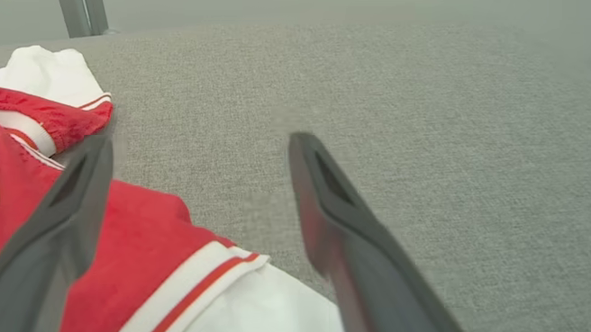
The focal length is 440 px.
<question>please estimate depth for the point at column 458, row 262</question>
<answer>23.3 cm, roughly.</answer>
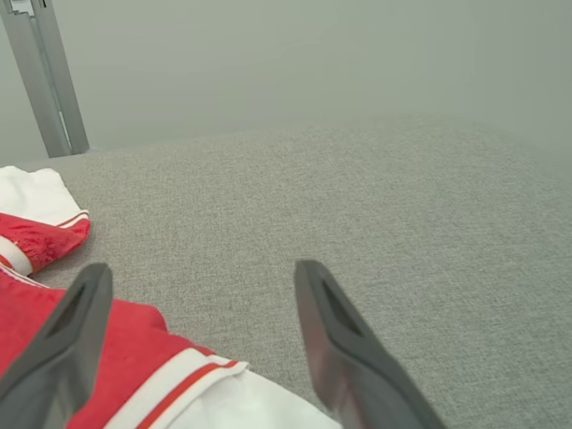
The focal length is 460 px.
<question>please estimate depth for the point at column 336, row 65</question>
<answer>77.8 cm, roughly.</answer>
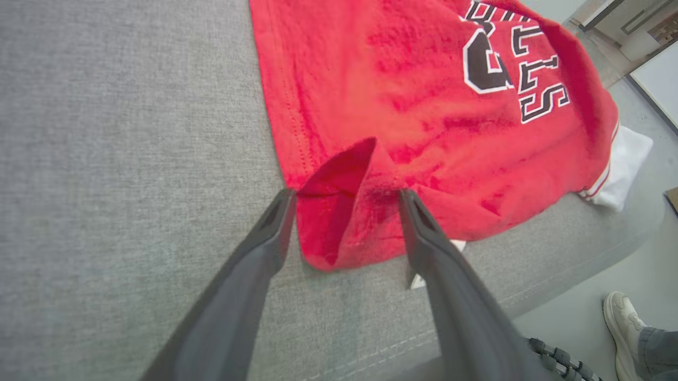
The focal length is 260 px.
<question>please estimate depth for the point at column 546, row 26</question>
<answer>23.8 cm, roughly.</answer>
